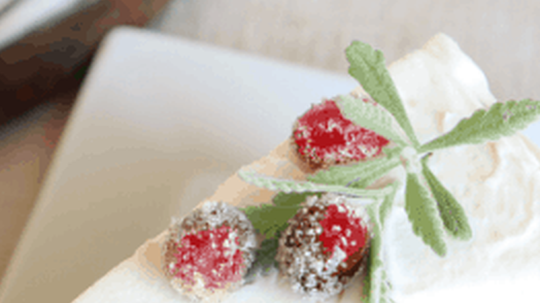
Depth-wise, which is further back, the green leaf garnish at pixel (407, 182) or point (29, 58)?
Point (29, 58).
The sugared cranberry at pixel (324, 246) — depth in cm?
Around 19.9 centimetres.
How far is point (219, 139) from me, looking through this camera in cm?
Around 27.2 centimetres.
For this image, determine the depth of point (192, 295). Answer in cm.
Around 20.8 centimetres.
